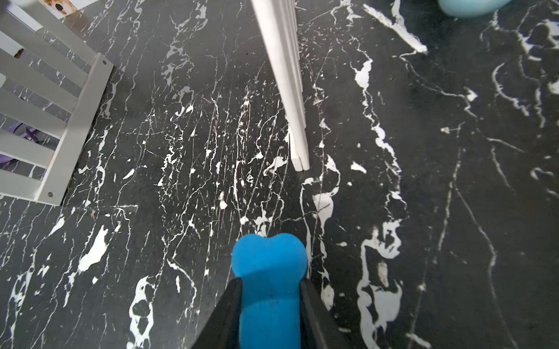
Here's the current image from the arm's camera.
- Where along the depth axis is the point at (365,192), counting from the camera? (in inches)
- 5.4 in
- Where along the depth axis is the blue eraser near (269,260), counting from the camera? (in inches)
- 3.7 in
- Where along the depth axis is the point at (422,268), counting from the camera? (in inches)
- 4.5 in
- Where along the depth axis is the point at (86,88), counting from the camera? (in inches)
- 10.0 in
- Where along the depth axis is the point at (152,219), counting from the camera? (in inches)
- 6.8 in
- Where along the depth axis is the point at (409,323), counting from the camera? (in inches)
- 4.2 in
